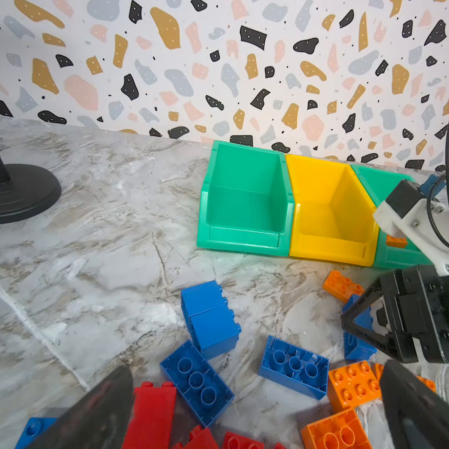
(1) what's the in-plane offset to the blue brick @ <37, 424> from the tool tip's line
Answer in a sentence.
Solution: To center the blue brick @ <37, 424> on the tool axis, the gripper moves 153 mm left and 101 mm down.
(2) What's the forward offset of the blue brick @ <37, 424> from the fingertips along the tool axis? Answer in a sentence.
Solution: Projected onto the approach axis, the distance from the fingertips to the blue brick @ <37, 424> comes to 37 mm.
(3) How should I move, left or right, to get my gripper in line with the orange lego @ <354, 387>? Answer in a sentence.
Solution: In the photo, the orange lego @ <354, 387> is found to the right of the gripper.
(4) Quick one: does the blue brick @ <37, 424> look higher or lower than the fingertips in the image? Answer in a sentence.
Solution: The blue brick @ <37, 424> is lower in the image.
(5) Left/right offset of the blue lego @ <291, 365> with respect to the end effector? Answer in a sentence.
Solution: Laterally, the blue lego @ <291, 365> lies away from the gripper tips by 35 mm right.
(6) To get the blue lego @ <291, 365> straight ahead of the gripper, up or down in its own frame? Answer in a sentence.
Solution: In the end effector's frame, pointing straight at the blue lego @ <291, 365> requires the gripper to move down.
